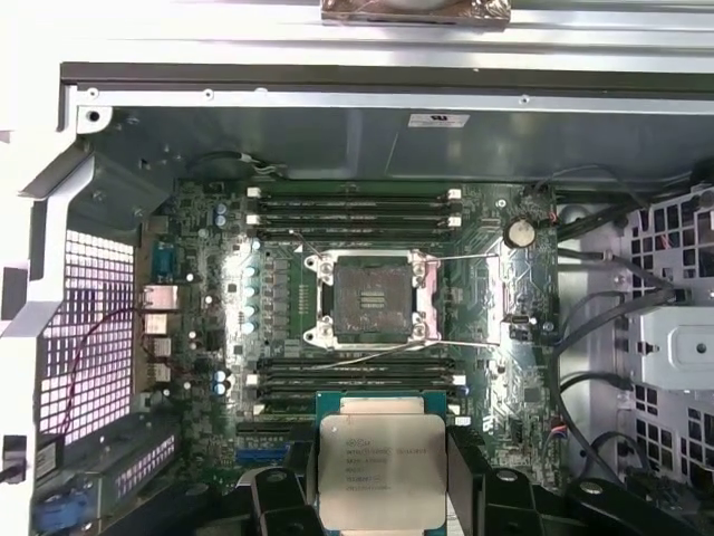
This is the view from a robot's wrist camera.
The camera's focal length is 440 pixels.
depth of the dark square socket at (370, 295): 0.335 m.
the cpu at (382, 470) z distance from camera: 0.143 m.
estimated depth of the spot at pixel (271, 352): 0.333 m.
